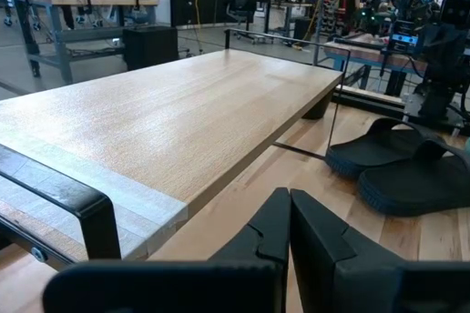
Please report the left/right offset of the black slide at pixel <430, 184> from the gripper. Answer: Roughly 22.0 cm to the right.
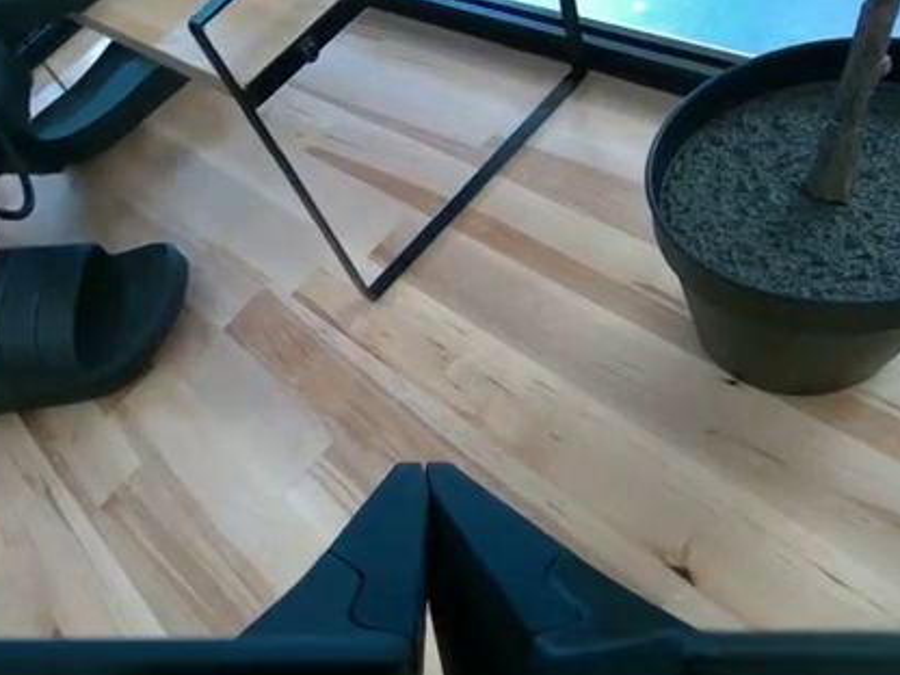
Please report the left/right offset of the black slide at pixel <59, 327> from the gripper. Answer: Roughly 19.6 cm to the left.
